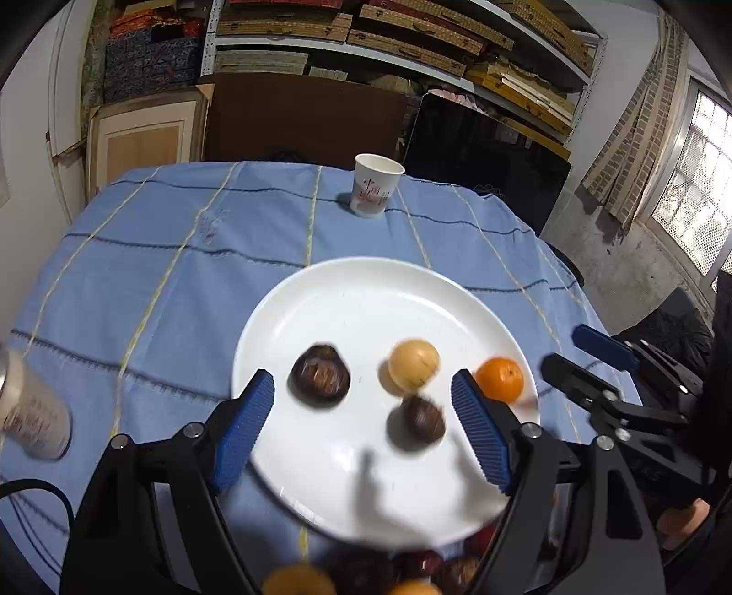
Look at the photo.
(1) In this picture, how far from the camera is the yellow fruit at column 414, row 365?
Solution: ~8 in
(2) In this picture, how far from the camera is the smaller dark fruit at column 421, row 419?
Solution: ~7 in
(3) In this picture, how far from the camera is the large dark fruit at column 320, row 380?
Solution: ~7 in
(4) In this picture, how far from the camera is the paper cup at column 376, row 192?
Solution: ~15 in
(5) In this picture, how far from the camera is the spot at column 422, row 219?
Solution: ~18 in
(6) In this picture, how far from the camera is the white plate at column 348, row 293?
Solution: ~10 in
